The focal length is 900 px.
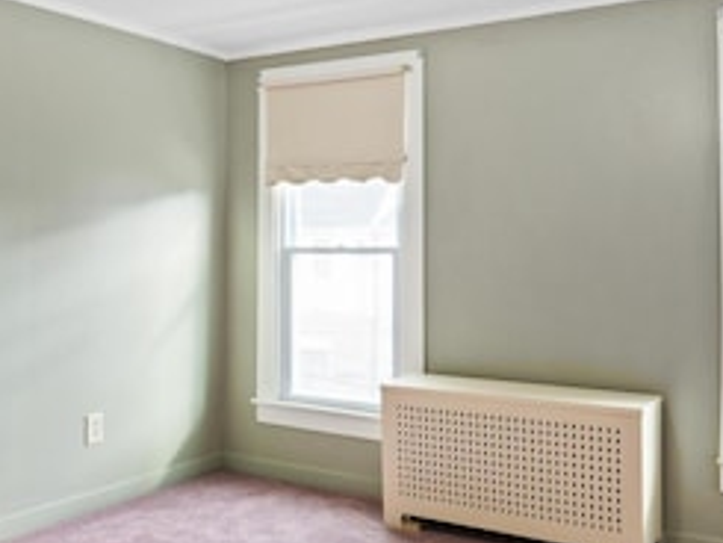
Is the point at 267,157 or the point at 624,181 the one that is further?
the point at 267,157

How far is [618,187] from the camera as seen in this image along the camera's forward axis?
3.69m

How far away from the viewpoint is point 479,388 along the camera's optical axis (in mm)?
3855

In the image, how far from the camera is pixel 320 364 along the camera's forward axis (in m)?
4.66

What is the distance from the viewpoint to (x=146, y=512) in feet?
13.7

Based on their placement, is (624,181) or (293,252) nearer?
(624,181)

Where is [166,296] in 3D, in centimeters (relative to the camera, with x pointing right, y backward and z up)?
(-97, -457, -12)

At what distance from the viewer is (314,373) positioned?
468 centimetres

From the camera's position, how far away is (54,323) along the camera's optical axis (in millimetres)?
4022

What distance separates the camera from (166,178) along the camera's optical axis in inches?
179

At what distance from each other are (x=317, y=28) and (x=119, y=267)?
1.48 metres

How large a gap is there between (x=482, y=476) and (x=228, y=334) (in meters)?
1.76

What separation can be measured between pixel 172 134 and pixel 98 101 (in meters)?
0.47

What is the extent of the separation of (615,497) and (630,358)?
0.57 m

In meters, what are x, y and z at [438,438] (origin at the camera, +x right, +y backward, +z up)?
(0.33, -3.86, -0.70)

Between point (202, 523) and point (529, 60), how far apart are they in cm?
248

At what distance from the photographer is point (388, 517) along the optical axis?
3.98 meters

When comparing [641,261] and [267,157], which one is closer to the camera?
[641,261]

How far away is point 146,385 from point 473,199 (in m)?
1.83

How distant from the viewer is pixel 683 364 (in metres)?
3.57

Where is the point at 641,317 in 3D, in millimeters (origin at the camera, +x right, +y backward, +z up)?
(1146, -3660, -181)
